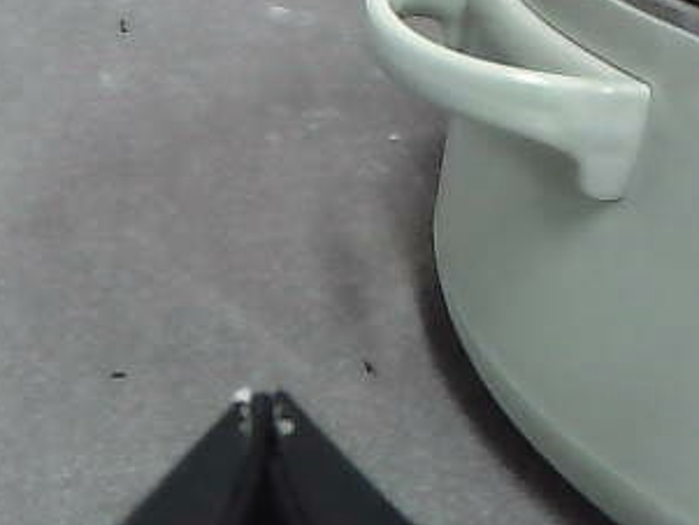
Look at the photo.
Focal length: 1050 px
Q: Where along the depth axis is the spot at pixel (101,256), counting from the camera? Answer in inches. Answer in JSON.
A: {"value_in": 14}
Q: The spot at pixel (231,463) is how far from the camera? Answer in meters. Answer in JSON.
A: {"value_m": 0.11}
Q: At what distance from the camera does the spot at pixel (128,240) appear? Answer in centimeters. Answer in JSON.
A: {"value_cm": 35}
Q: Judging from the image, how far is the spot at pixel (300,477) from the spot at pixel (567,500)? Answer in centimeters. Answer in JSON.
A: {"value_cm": 18}
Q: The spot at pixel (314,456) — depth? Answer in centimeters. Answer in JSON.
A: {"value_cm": 11}
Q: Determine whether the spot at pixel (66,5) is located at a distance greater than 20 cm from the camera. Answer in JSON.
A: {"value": true}
